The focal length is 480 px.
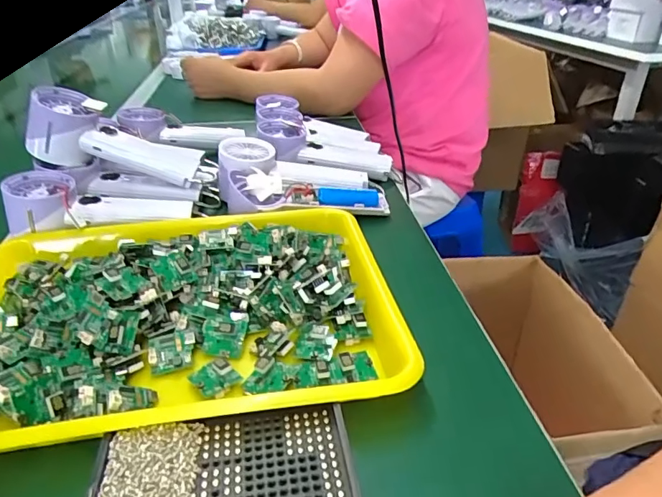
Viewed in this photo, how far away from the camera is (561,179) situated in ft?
4.79

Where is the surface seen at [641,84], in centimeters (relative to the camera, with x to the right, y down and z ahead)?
(88.1, -46.6, 137.6)

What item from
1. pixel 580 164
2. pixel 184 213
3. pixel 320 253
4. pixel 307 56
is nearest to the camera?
pixel 320 253

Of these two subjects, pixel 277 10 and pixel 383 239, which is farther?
pixel 277 10

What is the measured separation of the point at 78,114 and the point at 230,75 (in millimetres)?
404

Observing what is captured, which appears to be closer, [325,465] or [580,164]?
[325,465]

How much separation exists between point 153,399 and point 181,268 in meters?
0.10

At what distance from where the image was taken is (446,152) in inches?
37.79

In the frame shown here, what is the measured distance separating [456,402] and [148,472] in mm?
196

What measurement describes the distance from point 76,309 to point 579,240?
1.42 metres

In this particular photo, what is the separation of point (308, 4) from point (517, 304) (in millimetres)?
1130

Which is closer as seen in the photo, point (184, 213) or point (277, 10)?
point (184, 213)

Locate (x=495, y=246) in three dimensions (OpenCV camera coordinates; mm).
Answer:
(585, -6, 1719)

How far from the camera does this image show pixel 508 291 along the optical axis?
1.02 meters

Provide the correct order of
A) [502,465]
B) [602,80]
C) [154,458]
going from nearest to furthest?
1. [154,458]
2. [502,465]
3. [602,80]

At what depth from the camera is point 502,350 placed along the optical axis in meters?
1.00

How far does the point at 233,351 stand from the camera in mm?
352

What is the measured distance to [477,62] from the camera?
36.81 inches

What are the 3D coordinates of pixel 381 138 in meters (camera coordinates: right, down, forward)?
(0.101, -0.220, 0.967)

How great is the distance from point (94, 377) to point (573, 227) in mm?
1435

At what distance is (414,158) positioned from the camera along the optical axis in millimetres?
950

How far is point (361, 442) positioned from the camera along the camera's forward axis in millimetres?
292

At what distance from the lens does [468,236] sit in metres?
1.19
